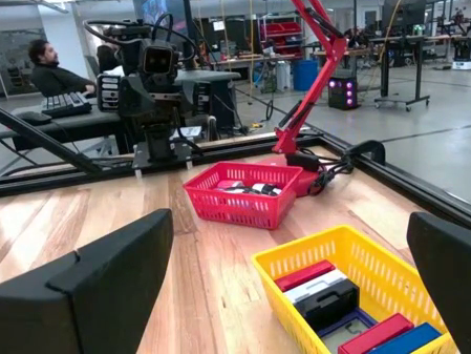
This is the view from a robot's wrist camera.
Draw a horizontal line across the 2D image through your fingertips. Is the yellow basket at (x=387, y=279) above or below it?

Below.

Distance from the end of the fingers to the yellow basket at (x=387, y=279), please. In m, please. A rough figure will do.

0.24 m.

